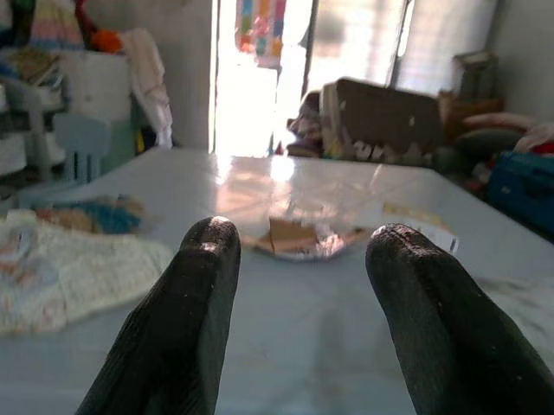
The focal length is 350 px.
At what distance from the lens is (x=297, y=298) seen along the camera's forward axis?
1.094 feet

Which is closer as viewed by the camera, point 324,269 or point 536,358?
point 536,358

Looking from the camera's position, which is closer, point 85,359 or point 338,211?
point 85,359

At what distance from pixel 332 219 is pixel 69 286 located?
36.4 cm

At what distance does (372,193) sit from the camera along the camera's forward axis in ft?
2.355

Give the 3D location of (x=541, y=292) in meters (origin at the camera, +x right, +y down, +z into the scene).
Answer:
(0.283, 0.092, 0.376)

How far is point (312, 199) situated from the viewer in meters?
0.634

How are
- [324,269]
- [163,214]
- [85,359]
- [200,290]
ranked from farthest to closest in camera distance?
[163,214]
[324,269]
[85,359]
[200,290]

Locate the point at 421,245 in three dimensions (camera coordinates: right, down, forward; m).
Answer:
(0.034, 0.009, 0.085)

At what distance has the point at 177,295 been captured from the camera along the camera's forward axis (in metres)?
0.063

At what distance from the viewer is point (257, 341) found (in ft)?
0.904

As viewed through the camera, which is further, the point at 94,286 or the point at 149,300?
the point at 94,286

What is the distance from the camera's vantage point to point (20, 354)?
0.772ft

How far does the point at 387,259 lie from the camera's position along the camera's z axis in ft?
0.300

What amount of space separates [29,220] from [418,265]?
0.316 metres

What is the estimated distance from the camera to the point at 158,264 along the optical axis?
1.042 feet

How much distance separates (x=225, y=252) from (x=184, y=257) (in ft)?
0.033

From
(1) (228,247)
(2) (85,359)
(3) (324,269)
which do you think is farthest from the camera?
(3) (324,269)

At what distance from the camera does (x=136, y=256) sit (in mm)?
314

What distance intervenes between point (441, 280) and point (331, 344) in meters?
0.230

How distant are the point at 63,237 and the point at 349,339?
0.255 meters

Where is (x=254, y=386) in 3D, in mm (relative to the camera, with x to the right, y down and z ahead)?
(-16, 120, 234)

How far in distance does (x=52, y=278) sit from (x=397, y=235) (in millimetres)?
289
